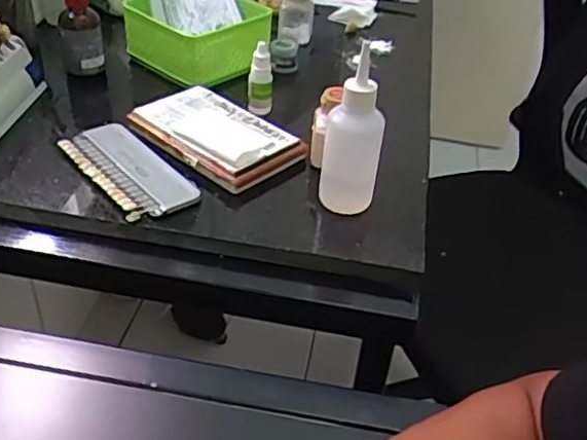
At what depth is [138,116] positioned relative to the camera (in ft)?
2.097

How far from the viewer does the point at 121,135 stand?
0.629 meters

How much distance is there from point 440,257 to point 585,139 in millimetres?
334

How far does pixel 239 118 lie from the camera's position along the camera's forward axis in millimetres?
644

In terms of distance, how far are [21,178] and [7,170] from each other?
1.9cm

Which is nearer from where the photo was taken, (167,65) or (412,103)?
(167,65)

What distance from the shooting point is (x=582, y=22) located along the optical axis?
42.90 inches

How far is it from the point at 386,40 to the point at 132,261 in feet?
1.675

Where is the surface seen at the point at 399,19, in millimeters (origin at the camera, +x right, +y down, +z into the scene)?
(161, -305, 980)

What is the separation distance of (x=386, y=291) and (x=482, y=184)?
768 mm

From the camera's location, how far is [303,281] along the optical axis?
53.9 cm

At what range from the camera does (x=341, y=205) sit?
564mm

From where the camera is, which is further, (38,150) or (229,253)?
(38,150)

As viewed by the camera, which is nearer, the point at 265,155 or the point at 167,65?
the point at 265,155

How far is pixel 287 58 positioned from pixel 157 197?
0.304m

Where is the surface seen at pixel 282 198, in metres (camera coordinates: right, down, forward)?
(-0.010, -0.019, 0.592)

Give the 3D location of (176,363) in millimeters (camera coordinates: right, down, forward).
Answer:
(-92, 113, 513)

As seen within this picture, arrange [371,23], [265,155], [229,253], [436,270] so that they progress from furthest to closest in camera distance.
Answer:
[436,270] → [371,23] → [265,155] → [229,253]

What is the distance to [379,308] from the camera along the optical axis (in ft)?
1.771

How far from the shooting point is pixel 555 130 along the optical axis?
1.201 meters

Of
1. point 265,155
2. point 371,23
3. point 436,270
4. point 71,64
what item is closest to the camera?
point 265,155

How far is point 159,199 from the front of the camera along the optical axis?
55.6 cm

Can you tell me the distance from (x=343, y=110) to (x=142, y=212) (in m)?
0.187
